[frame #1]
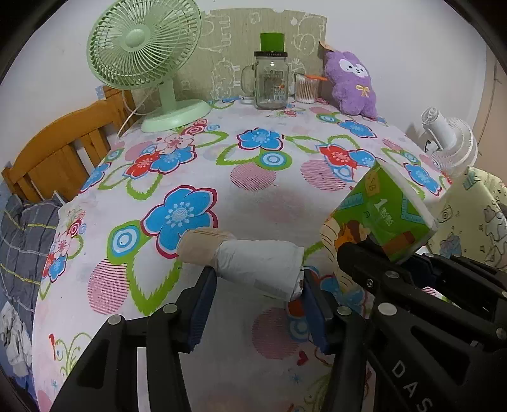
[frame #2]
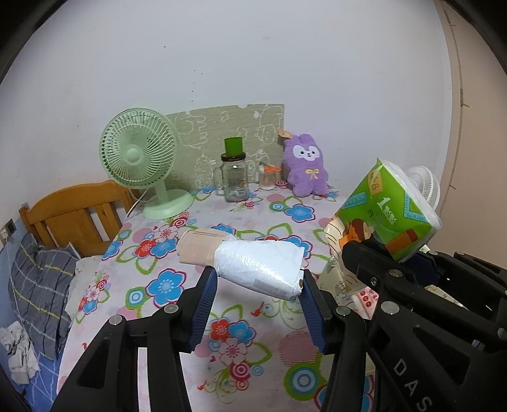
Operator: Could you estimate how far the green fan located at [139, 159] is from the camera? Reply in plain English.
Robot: It's roughly 38.5 cm from the lens.
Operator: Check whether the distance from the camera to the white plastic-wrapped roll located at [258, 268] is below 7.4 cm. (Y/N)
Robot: N
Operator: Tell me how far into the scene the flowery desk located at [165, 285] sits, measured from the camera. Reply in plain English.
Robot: The flowery desk located at [165, 285] sits about 32.8 cm away.
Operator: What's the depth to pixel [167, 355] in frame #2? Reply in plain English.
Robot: Depth: 4.9 cm.
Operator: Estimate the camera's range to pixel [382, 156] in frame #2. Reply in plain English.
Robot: Looks like 71.5 cm.
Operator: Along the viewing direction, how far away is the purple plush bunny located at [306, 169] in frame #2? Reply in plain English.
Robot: Roughly 57.4 cm from the viewpoint.
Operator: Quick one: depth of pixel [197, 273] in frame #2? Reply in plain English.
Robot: Roughly 35.7 cm.
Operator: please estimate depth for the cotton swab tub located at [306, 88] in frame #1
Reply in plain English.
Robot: The cotton swab tub located at [306, 88] in frame #1 sits about 40.5 cm away.
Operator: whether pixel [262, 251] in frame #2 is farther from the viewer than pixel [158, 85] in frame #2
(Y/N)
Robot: N
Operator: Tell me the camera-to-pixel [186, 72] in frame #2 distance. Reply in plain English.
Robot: 46.1 cm.
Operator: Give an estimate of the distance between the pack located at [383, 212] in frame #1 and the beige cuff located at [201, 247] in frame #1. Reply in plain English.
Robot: approx 11.0 cm
